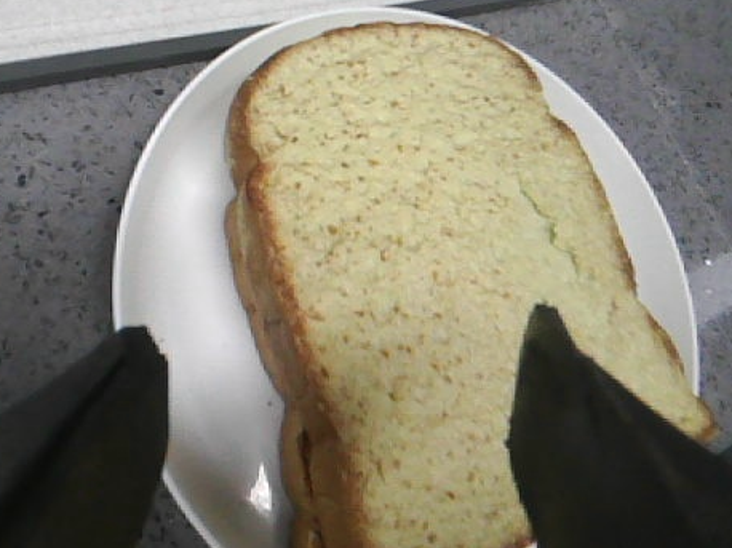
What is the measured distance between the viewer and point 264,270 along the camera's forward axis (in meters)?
0.20

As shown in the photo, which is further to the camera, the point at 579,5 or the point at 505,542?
the point at 579,5

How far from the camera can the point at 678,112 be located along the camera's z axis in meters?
0.32

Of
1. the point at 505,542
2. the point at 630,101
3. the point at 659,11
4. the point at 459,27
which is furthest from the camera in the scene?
the point at 659,11

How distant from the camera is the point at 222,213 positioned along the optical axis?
8.82 inches

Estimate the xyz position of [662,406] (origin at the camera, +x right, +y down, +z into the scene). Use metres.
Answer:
(0.084, 0.037, 0.228)

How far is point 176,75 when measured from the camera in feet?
0.77

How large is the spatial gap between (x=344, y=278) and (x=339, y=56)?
0.215ft

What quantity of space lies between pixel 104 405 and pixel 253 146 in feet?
0.39

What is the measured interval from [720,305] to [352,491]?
0.18 metres

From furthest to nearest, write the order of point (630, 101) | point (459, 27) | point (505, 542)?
point (630, 101) > point (459, 27) > point (505, 542)

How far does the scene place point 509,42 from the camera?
0.961 feet

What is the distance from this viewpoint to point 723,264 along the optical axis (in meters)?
0.31

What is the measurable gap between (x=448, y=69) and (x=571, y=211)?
2.19 inches

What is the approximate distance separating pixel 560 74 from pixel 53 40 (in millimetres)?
183

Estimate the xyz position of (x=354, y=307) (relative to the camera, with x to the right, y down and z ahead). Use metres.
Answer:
(-0.003, 0.008, 0.196)

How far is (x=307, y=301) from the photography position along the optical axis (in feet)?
0.63

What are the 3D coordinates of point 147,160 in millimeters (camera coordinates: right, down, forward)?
(-57, -29, 202)

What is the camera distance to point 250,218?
201 millimetres

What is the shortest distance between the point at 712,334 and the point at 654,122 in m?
0.09

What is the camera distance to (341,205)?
203mm

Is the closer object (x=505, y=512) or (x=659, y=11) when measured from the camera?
(x=505, y=512)

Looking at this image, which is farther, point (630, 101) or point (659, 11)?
point (659, 11)
